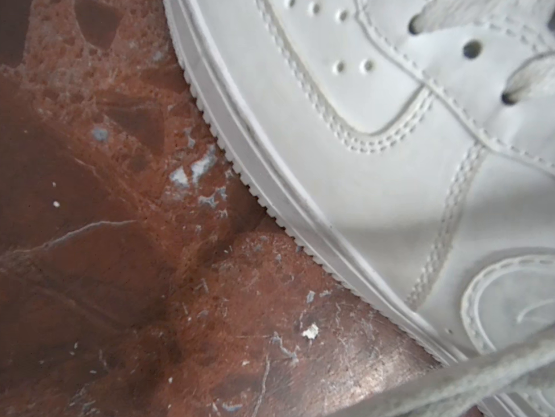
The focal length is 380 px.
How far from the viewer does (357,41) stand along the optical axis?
0.10 m

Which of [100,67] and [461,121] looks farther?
[100,67]

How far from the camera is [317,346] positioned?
0.14 meters

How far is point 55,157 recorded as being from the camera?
13.2cm

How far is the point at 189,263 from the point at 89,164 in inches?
1.85

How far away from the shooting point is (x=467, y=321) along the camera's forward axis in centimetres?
10.0

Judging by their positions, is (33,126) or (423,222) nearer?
(423,222)

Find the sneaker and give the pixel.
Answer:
(437, 169)

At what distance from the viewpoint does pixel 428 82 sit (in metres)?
0.09

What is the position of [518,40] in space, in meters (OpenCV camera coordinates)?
(0.051, -0.033, 0.086)

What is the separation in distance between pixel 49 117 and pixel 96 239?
0.138ft

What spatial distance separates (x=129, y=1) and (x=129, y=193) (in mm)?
63

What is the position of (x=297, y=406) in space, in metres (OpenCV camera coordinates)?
(0.007, 0.071, 0.142)

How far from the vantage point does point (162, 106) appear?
14.0cm

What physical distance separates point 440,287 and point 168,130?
102mm

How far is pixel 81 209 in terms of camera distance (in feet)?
0.43

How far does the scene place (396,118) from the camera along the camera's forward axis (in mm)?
98

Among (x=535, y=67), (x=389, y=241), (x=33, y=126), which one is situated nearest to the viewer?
(x=535, y=67)
